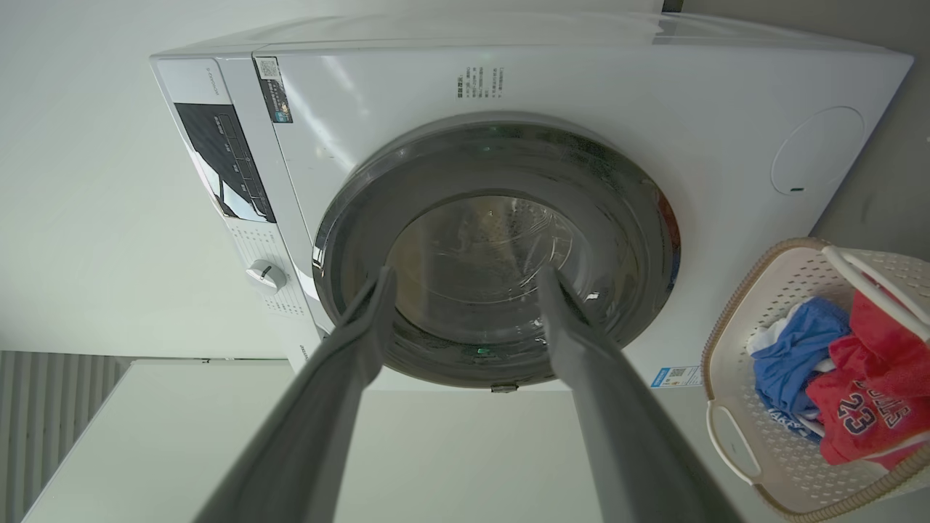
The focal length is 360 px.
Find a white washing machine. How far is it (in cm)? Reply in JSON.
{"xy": [466, 147], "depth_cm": 36.0}
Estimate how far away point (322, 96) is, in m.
0.374
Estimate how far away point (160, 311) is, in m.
1.461
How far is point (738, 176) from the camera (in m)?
0.429
